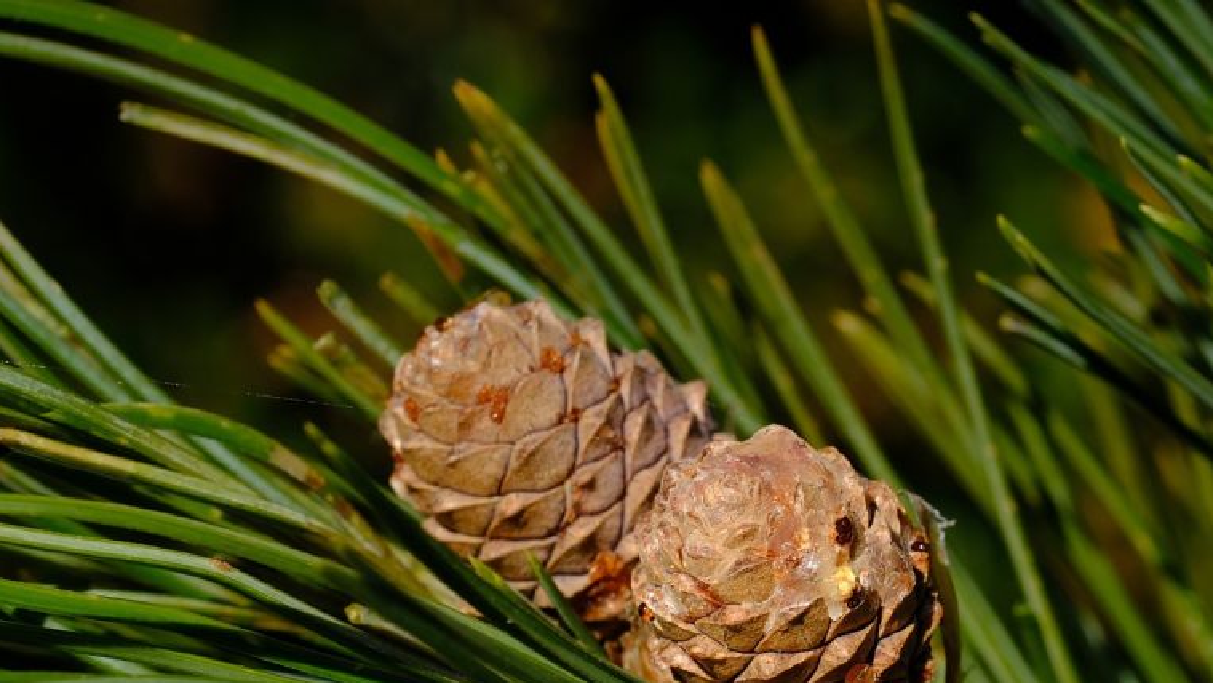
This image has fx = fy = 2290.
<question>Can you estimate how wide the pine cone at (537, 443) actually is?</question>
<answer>42mm.</answer>
